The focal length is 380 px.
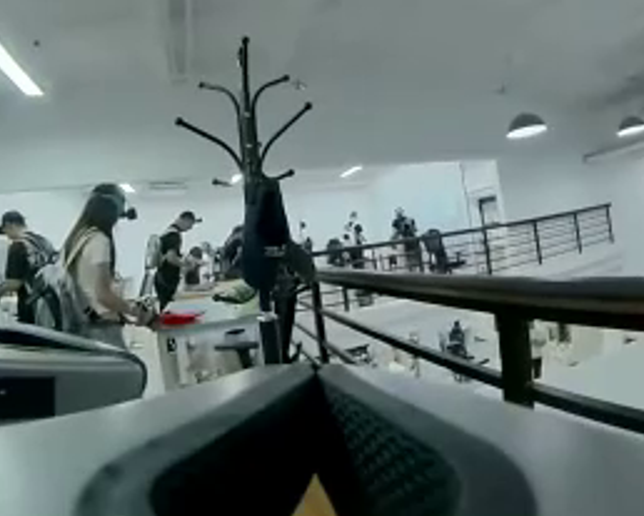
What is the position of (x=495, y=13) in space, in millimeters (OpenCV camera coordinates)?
(2094, -2805, 3566)

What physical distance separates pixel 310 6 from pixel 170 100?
218.7cm

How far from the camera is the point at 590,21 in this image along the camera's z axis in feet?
11.75

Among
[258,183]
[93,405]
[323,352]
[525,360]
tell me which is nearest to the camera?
[93,405]

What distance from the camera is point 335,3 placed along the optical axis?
3335 mm

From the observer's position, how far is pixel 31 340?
0.634 feet

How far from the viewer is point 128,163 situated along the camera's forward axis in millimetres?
4336

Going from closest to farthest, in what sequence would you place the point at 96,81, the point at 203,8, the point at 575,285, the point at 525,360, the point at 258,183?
the point at 575,285 → the point at 525,360 → the point at 258,183 → the point at 203,8 → the point at 96,81

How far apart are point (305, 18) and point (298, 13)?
139 mm

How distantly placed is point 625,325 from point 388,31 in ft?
14.59

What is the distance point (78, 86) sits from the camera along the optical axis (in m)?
3.89

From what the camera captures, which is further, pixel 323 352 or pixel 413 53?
pixel 413 53

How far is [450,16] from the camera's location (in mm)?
3640

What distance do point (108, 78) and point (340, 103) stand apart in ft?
10.09

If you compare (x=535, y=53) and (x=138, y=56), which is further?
(x=535, y=53)

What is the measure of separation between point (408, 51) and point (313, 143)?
179.5 cm

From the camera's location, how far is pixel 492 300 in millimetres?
762

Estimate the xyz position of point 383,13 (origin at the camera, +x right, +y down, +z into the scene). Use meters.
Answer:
(0.701, -2.693, 3.554)

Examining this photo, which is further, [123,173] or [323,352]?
[123,173]

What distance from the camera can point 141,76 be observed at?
4.09 meters

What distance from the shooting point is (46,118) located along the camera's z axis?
389.2cm

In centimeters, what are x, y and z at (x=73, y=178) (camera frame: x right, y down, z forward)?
(-316.9, -90.6, 416.1)

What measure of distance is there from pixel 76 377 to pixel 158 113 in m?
4.96
